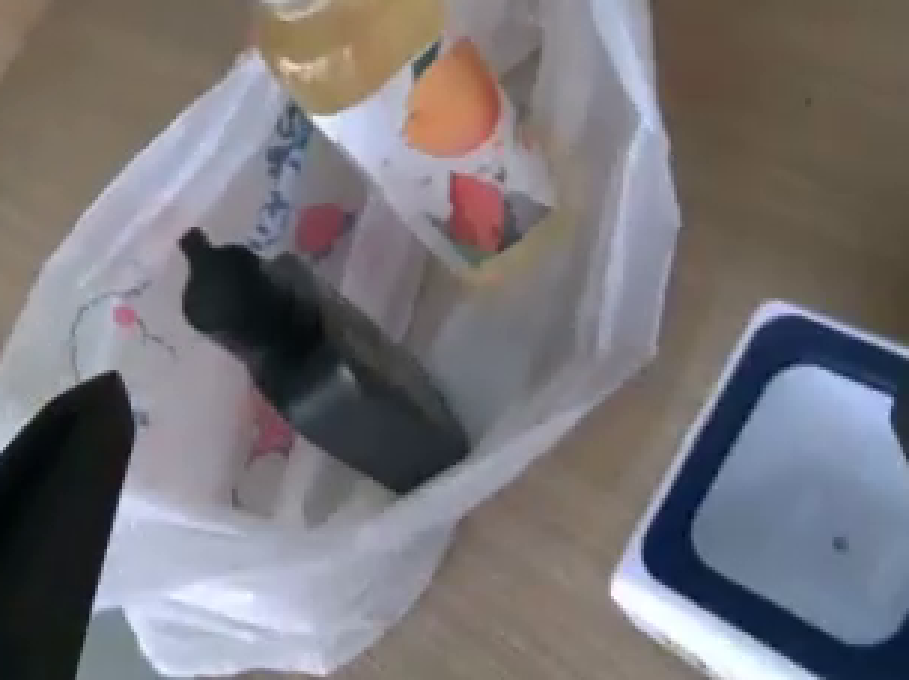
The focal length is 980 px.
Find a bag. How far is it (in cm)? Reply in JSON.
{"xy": [269, 556], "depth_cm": 33.3}
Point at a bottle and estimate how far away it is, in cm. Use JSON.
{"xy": [388, 79], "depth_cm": 31.9}
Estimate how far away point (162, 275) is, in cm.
46.2
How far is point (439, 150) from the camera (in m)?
0.350
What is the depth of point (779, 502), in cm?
28.2
